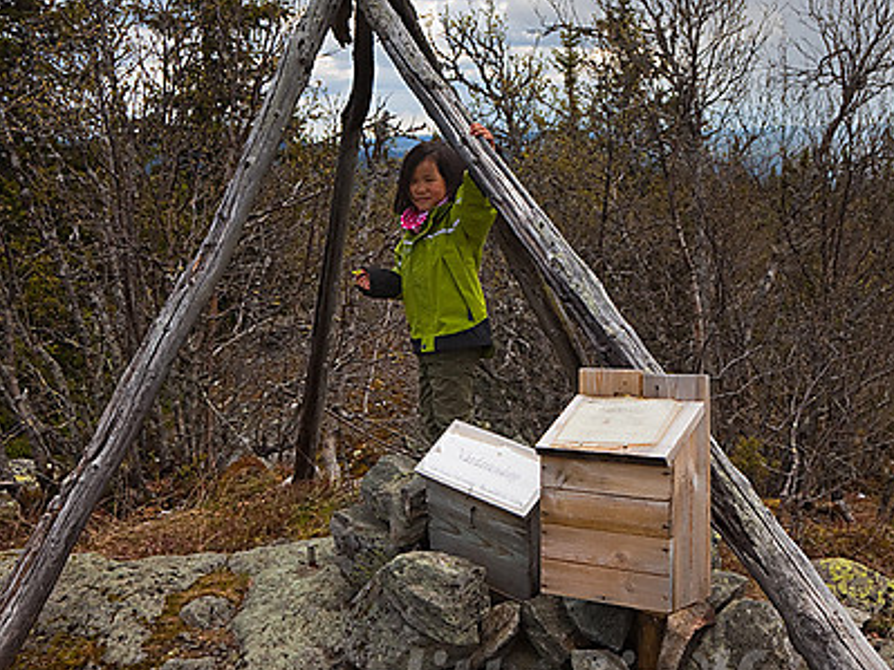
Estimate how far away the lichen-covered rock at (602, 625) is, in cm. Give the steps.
Endpoints: (561, 605), (634, 620)
Actual size ≈ 27.3 cm
Size in the image = √((634 − 561)² + (620 − 605)²) = 75 px
Focal length ≈ 1030 px
Distance = focal length × actual size / size in the image = 1030 × 27.3 / 75 = 374.9 cm
